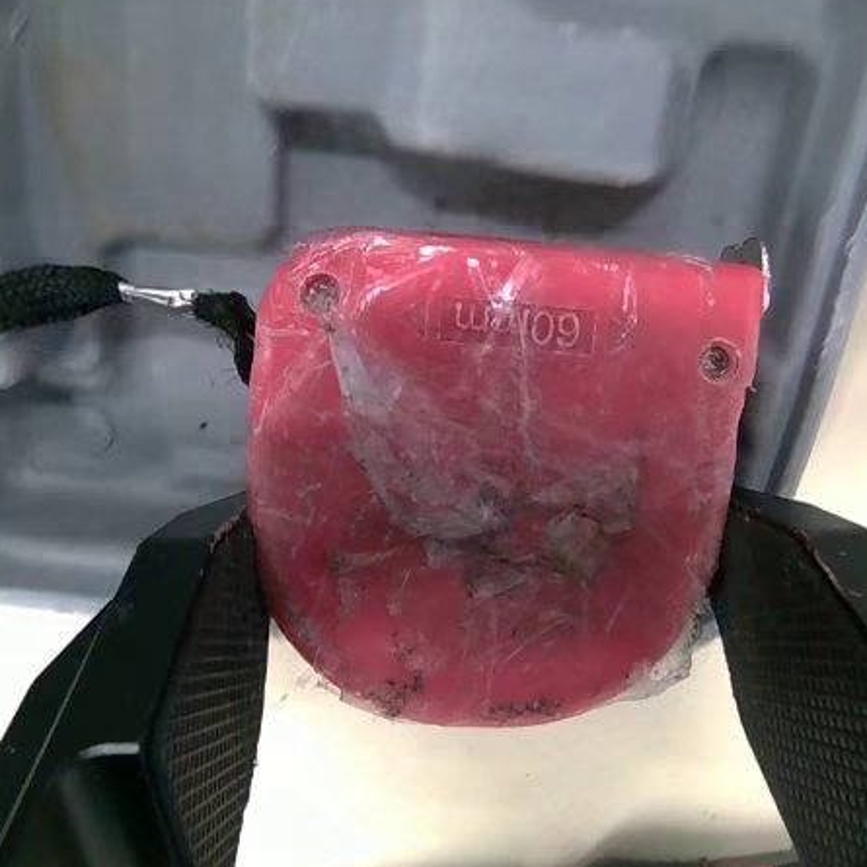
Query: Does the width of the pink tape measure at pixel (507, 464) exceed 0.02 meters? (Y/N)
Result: Y.
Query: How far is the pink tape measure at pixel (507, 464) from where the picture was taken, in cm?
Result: 8.4 centimeters.
